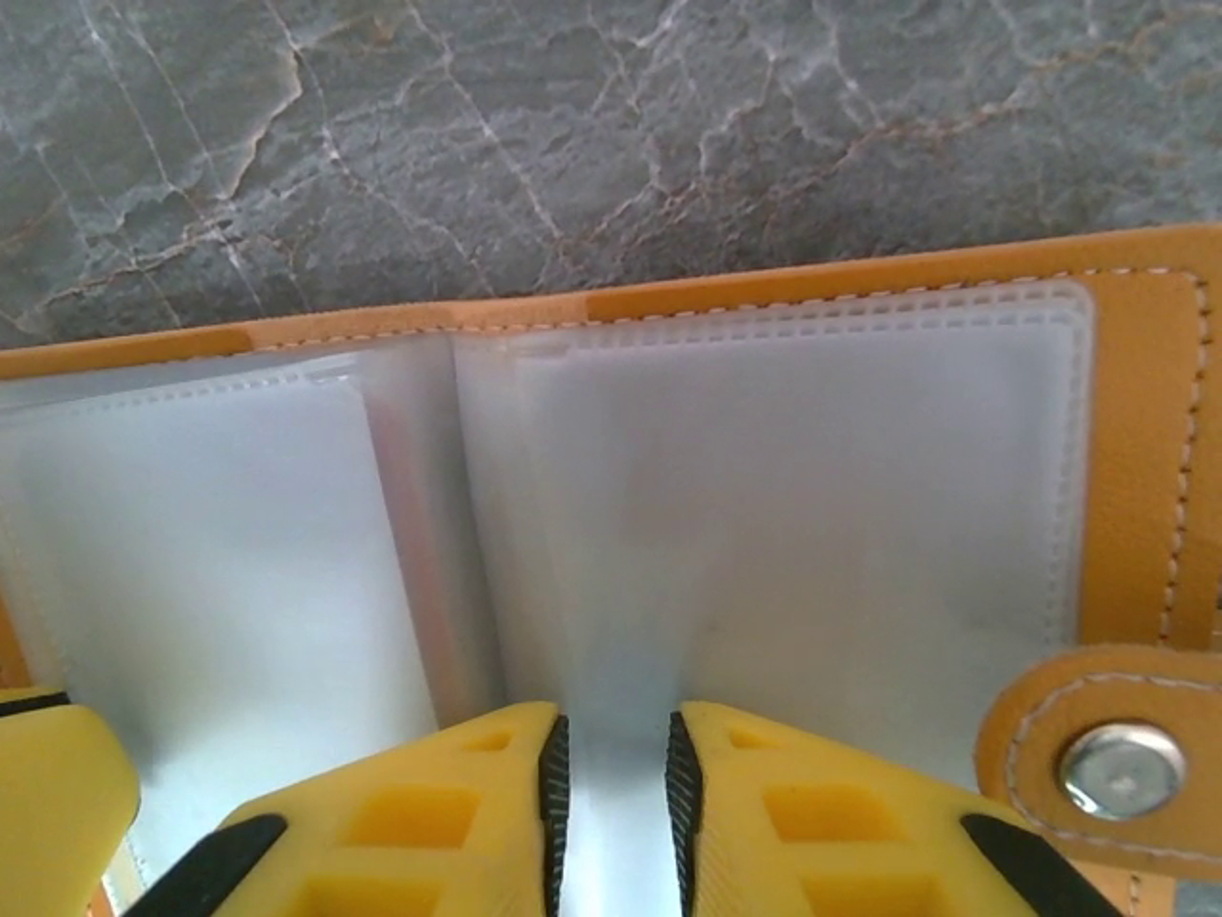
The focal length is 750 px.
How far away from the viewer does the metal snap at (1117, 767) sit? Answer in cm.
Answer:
7.2
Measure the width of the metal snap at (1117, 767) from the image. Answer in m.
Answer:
0.011
